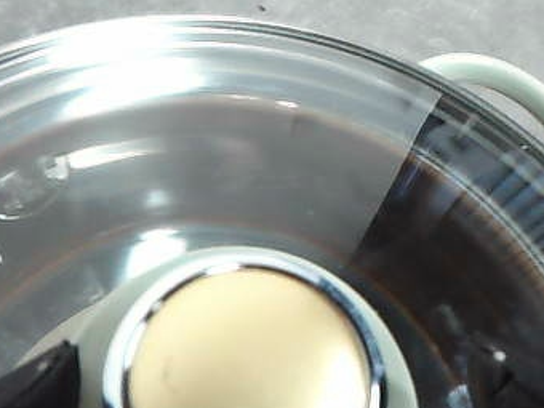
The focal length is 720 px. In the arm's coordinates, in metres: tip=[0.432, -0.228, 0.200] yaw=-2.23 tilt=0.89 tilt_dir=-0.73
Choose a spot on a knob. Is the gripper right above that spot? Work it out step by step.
Knob: at (248, 383)
Spot straight below the gripper: (273, 362)
Gap right in the image ≈ -0.004 m
Gap up in the image ≈ -0.007 m
Image right, in the arm's axes = (cos(yaw), sin(yaw)) = (cos(-2.23), sin(-2.23)) = (-0.612, -0.790)
Image up, in the arm's axes = (-sin(yaw), cos(yaw)) = (0.790, -0.612)
Move = gap right · image right + gap up · image up = -0.004 · (-0.612, -0.790) + (-0.007) · (0.790, -0.612) = (-0.003, 0.007) m
Target = tip + move = (0.432, -0.228) + (-0.003, 0.007) = (0.429, -0.221) m
Distance to move = √((-0.003)² + 0.007²) = 0.008 m
Lined up (within 0.02 m)? 0.008 < 0.02, so yes
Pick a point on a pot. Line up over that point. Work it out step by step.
Pot: at (517, 96)
Spot straight below the gripper: (273, 362)
Gap right in the image ≈ 0.087 m
Gap up in the image ≈ 0.113 m
Image right, in the arm's axes = (cos(yaw), sin(yaw)) = (cos(-2.23), sin(-2.23)) = (-0.612, -0.790)
Image up, in the arm's axes = (-sin(yaw), cos(yaw)) = (0.790, -0.612)
Move = gap right · image right + gap up · image up = 0.087 · (-0.612, -0.790) + 0.113 · (0.790, -0.612) = (0.036, -0.138) m
Target = tip + move = (0.432, -0.228) + (0.036, -0.138) = (0.468, -0.366) m
Distance to move = √(0.036² + (-0.138)²) = 0.143 m
Already lined up (within 0.02 m)? 0.143 ≥ 0.02, so no
